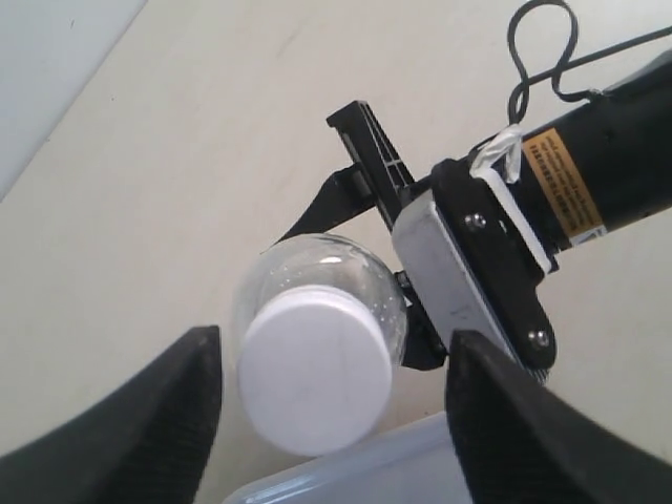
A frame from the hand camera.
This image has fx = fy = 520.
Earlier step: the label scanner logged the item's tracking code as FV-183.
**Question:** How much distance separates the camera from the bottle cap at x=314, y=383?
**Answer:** 12.6cm.

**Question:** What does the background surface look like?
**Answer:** Plain, pale beige and smooth

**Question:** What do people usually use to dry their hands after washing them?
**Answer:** A towel

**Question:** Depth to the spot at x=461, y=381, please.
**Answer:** 10.8cm.

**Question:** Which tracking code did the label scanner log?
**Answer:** FV-183

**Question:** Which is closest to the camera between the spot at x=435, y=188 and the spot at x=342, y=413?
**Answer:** The spot at x=342, y=413.

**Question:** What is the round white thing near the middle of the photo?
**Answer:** It is the cap of a clear bottle or container.

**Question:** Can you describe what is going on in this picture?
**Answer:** A clear container with a round white lid is near the middle of the view, with two blurry dark gripper fingers at the lower edge. Behind it is a black and silver robot gripper with a cable looping near the top right. A pale, smooth-edged object is partly visible at the bottom.

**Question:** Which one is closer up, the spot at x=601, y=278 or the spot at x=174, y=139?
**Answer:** The spot at x=601, y=278.

